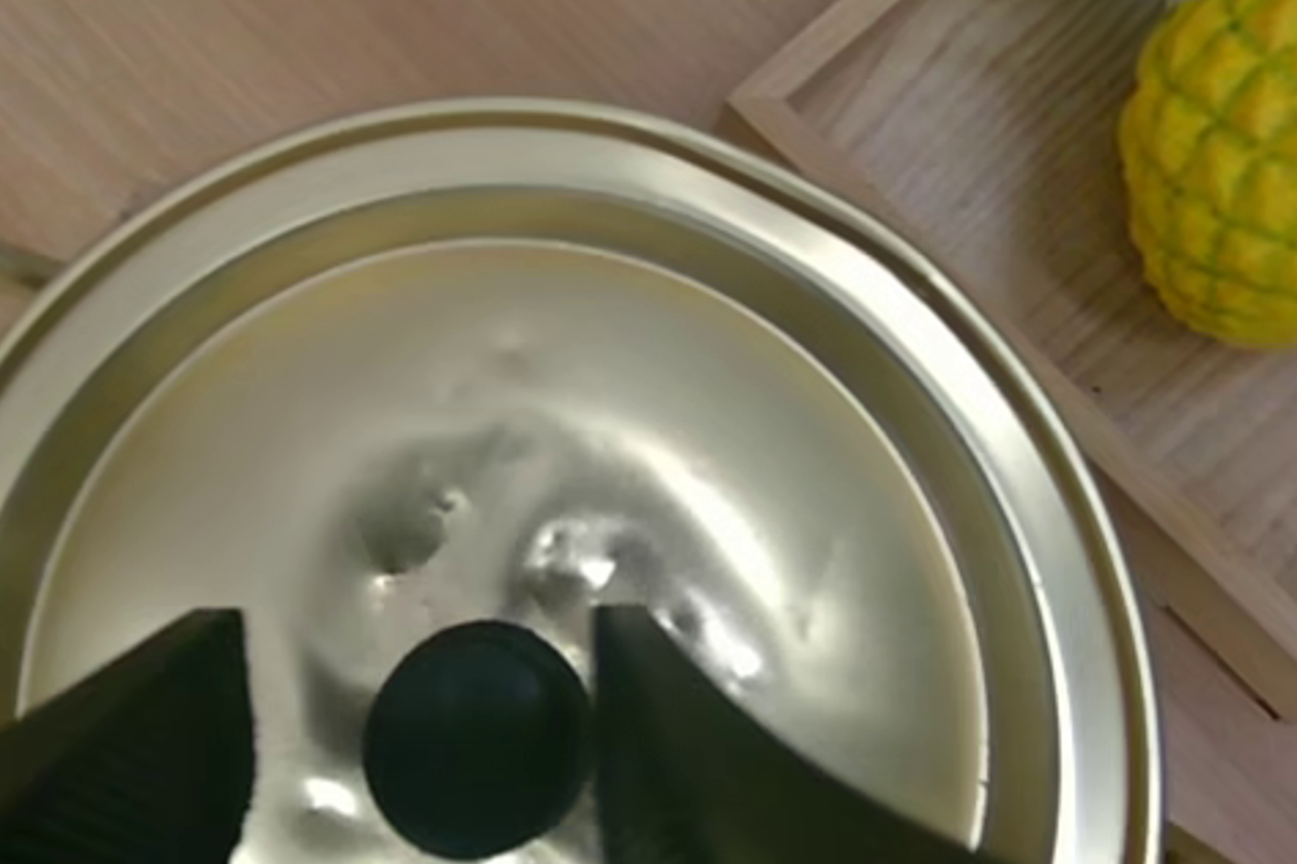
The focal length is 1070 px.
Query: Suppose the image is rotated 180 degrees. Which of the black knob or the lid would end up nearer the bottom edge?
Result: the lid
Query: Sorting detections by x descending, would the lid come after or before an object sitting exactly at the image centre?
Result: after
Query: If the robot turned its wrist camera as little as possible so that the lid ended up dead centre, would it turn left or right?
Result: left
